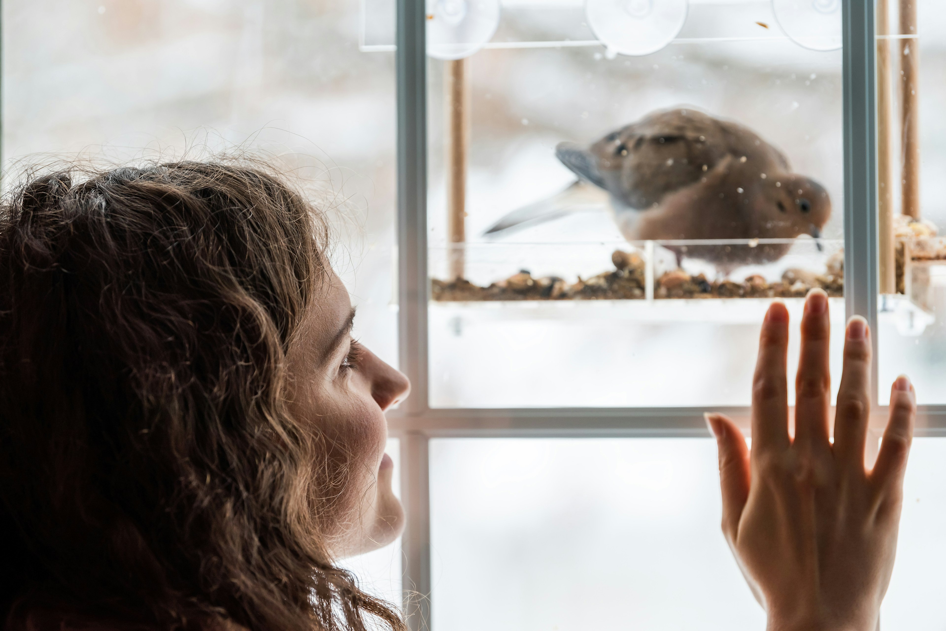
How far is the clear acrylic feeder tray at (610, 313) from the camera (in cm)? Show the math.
Edge pixels: (427, 326), (844, 321)
Real size ≈ 28.7 cm
Size in pixels = sqrt((844 - 427)^2 + (326 - 321)^2) = 417 px
Focal length ≈ 2320 px
Depth = focal length * real size / size in pixels = 2320 * 28.7 / 417 = 159.7 cm
